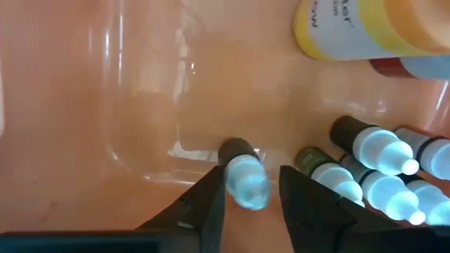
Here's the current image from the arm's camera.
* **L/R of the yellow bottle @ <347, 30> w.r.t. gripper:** Right
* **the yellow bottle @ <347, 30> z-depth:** 7.7 centimeters
